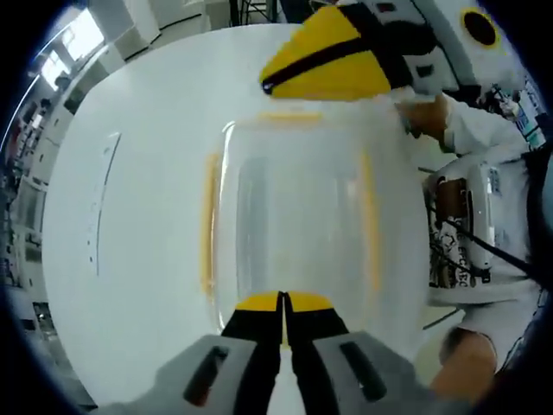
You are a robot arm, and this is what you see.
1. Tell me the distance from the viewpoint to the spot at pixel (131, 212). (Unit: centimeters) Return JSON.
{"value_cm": 21.1}
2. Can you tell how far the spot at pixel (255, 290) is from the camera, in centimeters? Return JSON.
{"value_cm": 18.9}
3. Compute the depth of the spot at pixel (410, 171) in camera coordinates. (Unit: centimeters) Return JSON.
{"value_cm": 22.1}
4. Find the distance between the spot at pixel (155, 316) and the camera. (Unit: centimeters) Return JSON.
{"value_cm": 17.6}
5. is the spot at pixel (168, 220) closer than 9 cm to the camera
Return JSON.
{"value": false}
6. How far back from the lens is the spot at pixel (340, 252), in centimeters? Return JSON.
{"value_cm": 19.8}
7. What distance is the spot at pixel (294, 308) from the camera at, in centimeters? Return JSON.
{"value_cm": 7.9}
